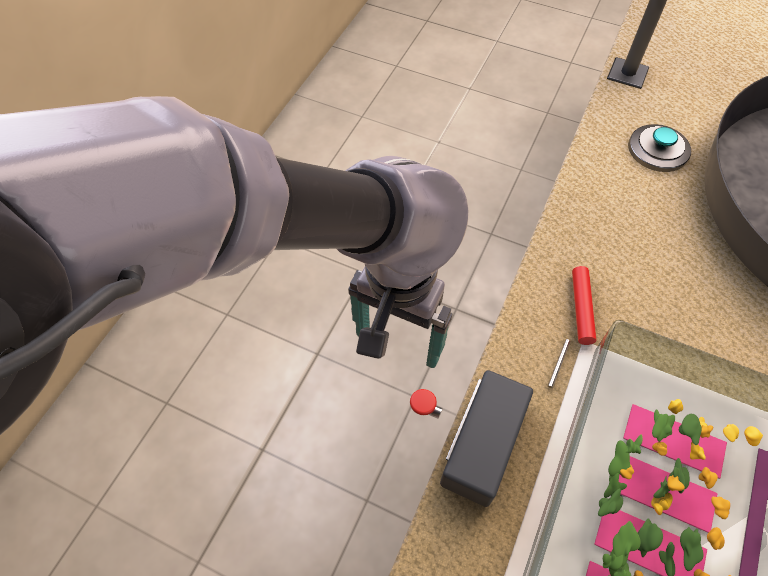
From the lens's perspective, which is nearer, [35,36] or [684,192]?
[684,192]

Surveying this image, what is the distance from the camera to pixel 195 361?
172.9cm

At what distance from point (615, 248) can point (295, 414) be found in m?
0.97

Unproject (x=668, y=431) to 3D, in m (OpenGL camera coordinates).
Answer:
(0.364, -0.183, -0.787)

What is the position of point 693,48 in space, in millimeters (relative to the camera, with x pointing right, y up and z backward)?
(641, 496, -1274)

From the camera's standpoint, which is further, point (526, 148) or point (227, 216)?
point (526, 148)

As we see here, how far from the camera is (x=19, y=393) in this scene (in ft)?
0.69

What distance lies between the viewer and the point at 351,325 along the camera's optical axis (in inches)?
70.34

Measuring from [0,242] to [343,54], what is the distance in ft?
7.89

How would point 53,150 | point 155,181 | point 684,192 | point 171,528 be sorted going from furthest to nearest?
point 171,528, point 684,192, point 155,181, point 53,150

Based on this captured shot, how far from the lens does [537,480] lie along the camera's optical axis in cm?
81.8

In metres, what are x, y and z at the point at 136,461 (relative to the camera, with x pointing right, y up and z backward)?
(-0.637, -0.447, -1.584)

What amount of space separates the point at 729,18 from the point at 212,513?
164.0cm

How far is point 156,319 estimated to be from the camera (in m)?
1.80

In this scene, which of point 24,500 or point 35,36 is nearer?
point 35,36

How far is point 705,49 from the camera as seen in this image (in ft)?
4.17

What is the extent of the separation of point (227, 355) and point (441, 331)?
4.009 ft

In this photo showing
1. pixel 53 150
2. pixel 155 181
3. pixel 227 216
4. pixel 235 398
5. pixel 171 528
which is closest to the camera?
pixel 53 150

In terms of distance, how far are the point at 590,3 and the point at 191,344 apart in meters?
2.11

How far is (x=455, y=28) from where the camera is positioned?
2482mm

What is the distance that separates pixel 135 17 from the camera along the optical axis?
4.687 ft

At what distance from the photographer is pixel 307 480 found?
1.56 meters

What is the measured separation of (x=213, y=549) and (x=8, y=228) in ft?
4.86
